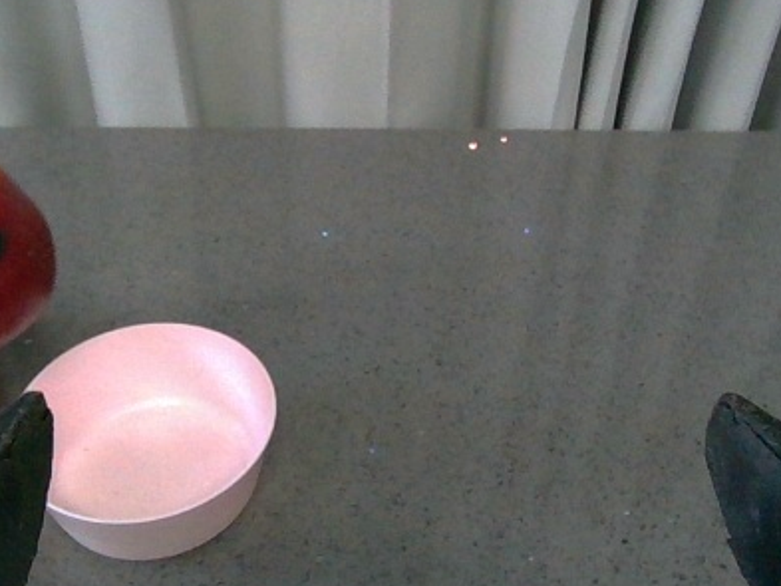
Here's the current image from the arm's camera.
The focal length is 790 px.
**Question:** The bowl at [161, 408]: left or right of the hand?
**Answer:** My answer: left.

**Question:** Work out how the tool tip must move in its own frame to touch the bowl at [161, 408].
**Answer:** Go 9.2 centimetres left, 22.7 centimetres down and 25.1 centimetres forward.

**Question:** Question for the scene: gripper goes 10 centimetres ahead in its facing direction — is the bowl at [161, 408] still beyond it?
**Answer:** Yes

